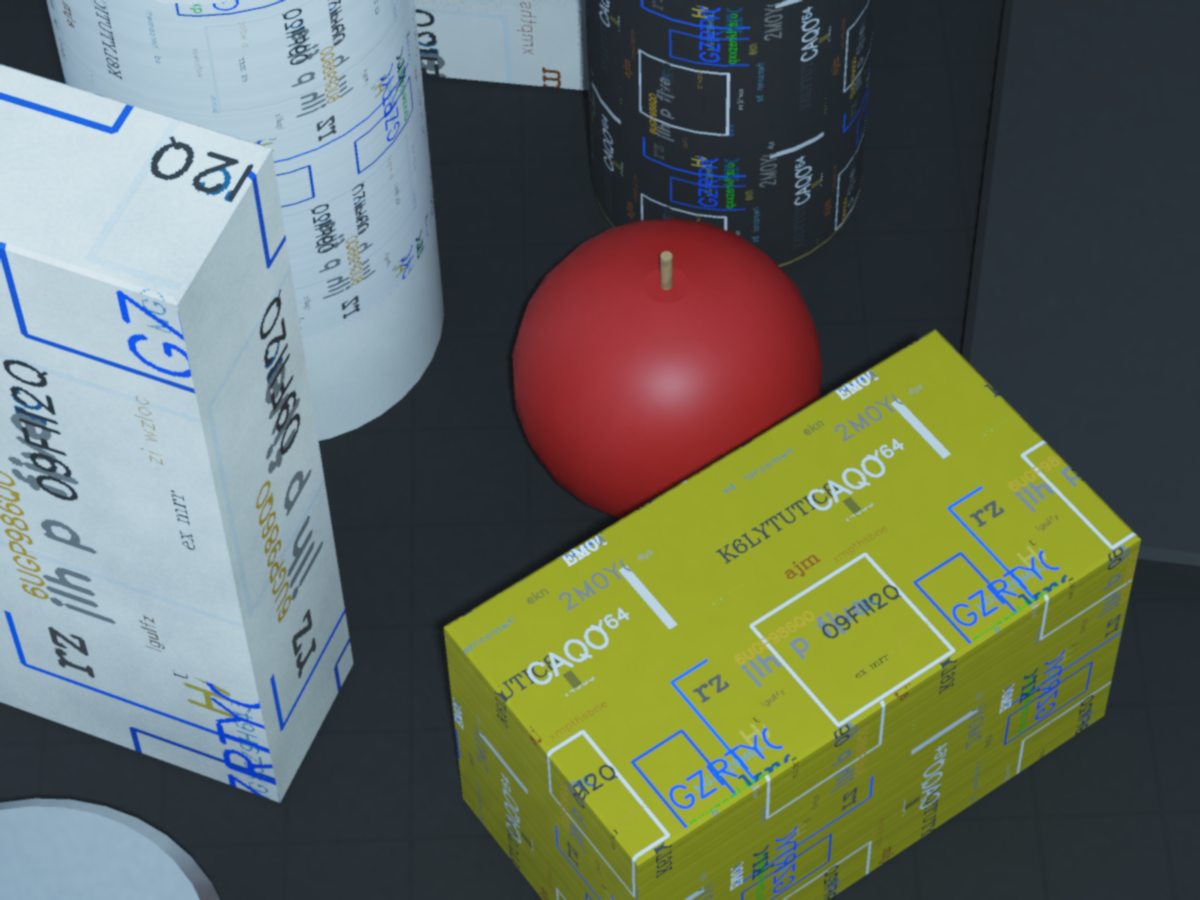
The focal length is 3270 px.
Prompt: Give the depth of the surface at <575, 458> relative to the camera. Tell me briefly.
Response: 709 millimetres, roughly.

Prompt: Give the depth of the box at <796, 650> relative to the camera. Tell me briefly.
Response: 641 millimetres from the camera.

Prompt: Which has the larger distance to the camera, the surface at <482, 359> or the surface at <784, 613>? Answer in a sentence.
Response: The surface at <482, 359> sits farther back.

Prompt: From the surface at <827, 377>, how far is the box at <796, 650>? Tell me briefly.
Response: Roughly 139 millimetres.

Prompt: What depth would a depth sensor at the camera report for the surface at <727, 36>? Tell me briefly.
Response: 711 millimetres or so.

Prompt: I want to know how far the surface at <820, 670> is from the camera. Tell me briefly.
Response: Depth: 638 millimetres.

